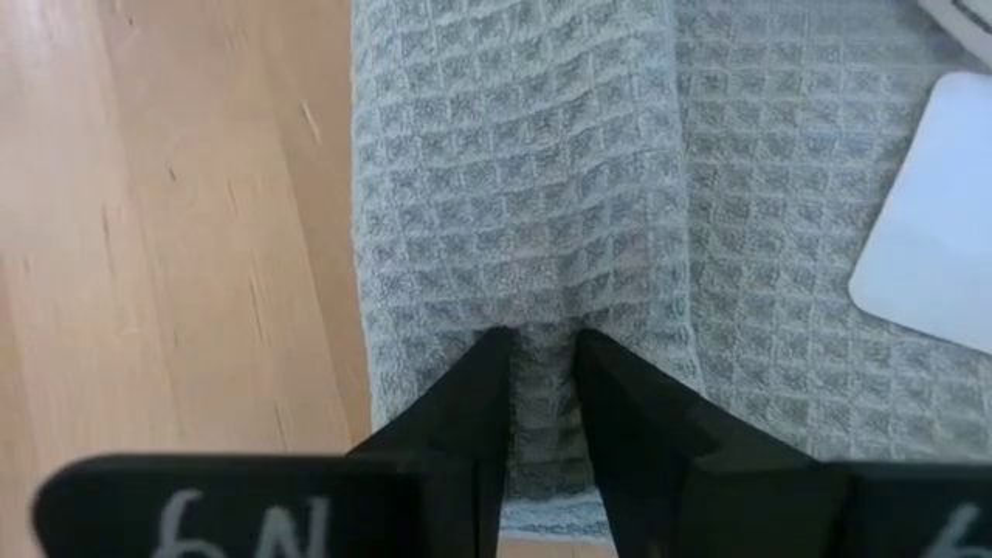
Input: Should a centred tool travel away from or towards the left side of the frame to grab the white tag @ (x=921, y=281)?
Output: away from
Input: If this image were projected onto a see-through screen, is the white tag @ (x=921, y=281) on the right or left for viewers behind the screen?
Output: left
